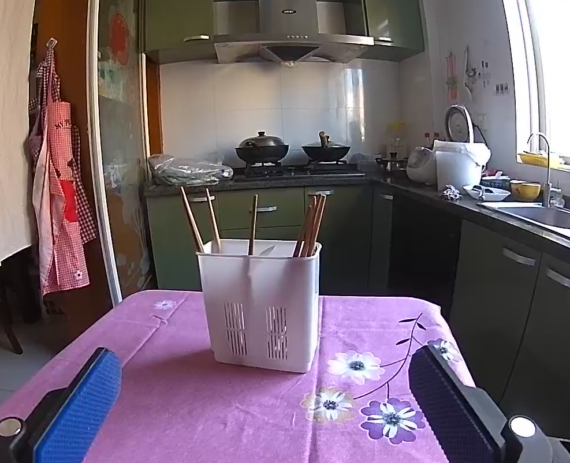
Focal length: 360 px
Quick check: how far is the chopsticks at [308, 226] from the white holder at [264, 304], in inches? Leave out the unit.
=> 4.3
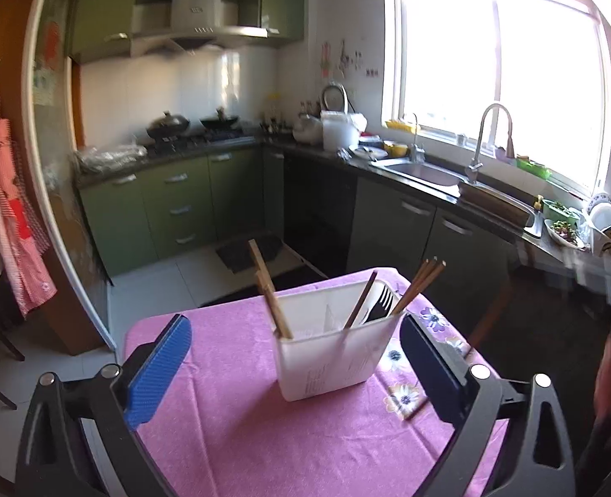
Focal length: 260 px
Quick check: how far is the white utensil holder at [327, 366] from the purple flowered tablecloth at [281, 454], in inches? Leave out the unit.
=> 5.4
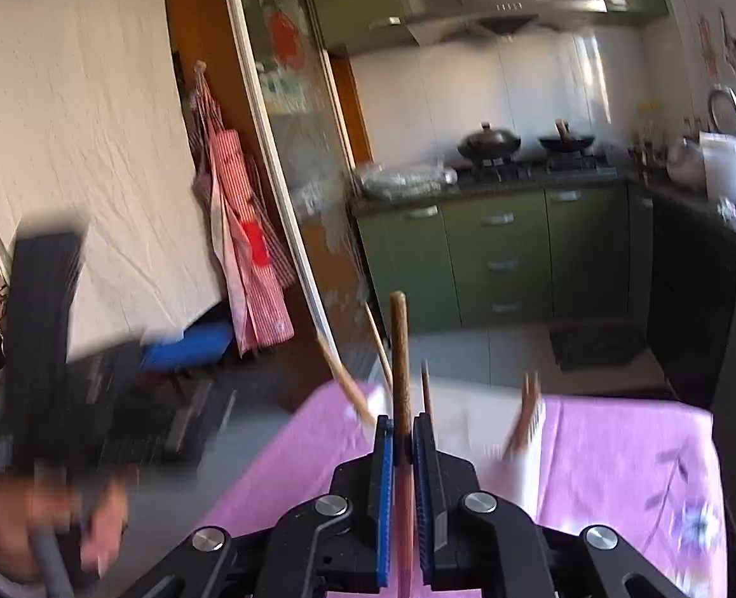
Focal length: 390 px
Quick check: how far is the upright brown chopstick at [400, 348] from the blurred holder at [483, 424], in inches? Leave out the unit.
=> 7.3
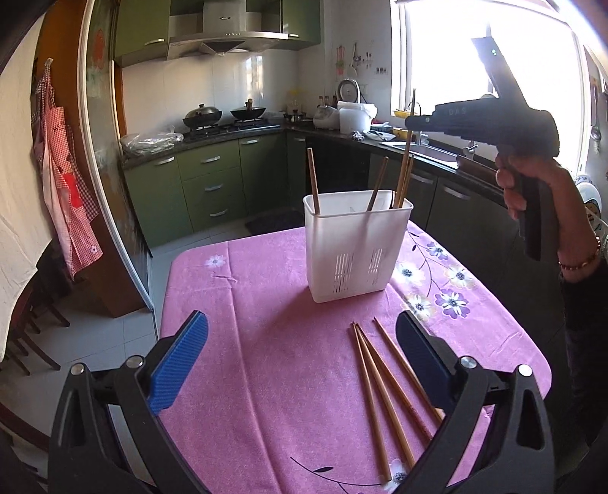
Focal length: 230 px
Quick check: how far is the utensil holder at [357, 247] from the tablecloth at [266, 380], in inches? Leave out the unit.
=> 8.3
